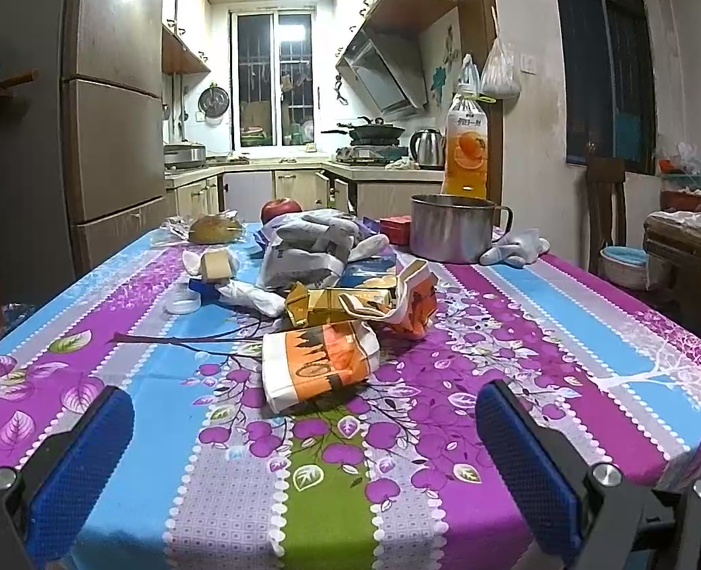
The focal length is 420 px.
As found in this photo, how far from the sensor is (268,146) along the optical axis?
3.643m

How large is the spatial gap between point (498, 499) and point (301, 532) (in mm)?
105

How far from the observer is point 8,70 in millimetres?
647

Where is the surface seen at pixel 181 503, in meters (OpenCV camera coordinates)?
(-0.085, 0.116, 0.182)

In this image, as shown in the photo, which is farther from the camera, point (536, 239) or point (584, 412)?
point (536, 239)

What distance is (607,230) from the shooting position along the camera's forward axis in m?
1.704

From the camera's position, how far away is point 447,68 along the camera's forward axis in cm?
197.5

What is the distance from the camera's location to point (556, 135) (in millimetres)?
1617

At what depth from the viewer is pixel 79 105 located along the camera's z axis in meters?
0.732

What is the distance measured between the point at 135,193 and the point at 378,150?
5.215 ft

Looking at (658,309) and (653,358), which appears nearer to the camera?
(653,358)

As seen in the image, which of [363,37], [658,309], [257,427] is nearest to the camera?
[257,427]

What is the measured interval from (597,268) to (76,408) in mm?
1946

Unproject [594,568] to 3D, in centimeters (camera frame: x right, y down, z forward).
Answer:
(4.1, 4.5, 4.6)

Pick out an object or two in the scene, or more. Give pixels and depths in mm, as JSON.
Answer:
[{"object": "juice bottle", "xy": [467, 147], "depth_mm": 739}, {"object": "gold wrapper", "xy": [342, 303], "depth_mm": 325}, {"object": "table", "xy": [329, 538], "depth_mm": 171}, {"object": "steel pot", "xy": [451, 228], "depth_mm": 603}]

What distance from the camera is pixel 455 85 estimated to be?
192.6cm

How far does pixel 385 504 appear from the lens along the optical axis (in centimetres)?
19.3

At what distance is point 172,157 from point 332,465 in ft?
10.502
